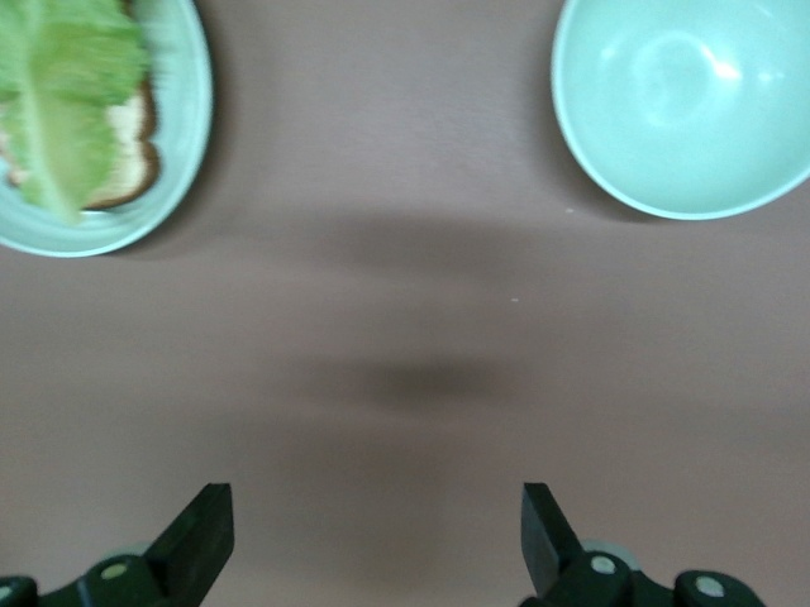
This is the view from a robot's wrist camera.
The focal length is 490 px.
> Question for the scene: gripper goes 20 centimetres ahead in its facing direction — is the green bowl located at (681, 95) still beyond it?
No.
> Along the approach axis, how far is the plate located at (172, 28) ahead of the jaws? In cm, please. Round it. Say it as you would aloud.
Twelve centimetres.
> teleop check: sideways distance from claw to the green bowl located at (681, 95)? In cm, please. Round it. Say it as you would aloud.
Right by fifteen centimetres.
